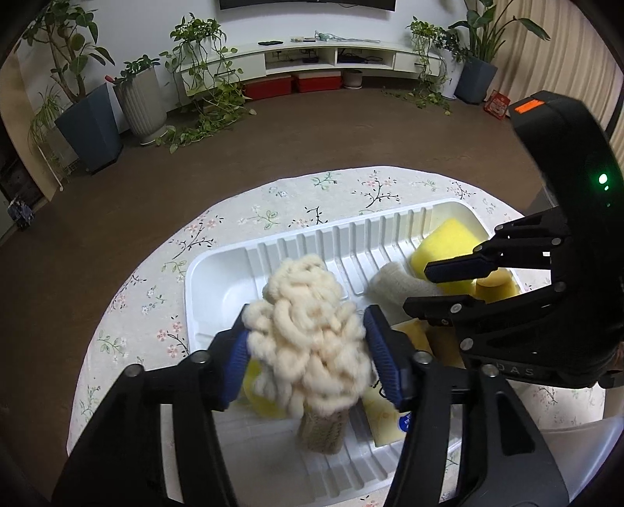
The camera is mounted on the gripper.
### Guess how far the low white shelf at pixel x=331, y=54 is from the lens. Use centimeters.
124.6 cm.

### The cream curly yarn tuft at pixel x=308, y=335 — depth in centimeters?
9.3 cm.

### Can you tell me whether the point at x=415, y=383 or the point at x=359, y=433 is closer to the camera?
The point at x=415, y=383.

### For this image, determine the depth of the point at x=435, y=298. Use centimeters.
13.5 cm.

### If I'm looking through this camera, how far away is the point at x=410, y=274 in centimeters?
19.9 cm.

